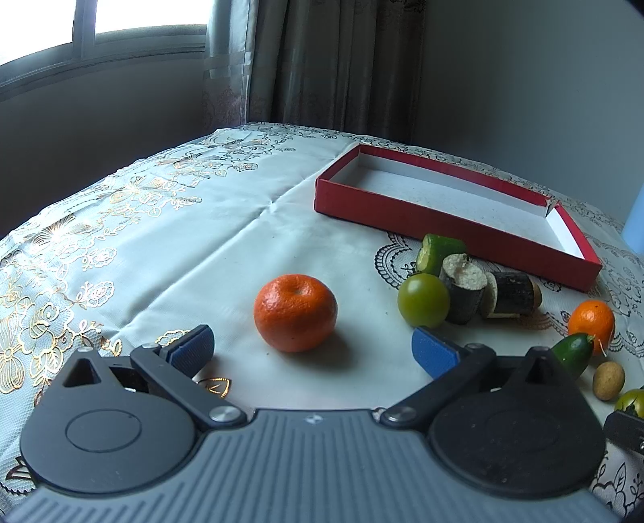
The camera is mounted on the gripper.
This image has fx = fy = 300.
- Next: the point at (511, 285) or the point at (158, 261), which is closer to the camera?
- The point at (511, 285)
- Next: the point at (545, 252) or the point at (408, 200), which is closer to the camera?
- The point at (545, 252)
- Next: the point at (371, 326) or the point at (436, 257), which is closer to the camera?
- The point at (371, 326)
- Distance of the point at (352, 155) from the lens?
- 387 millimetres
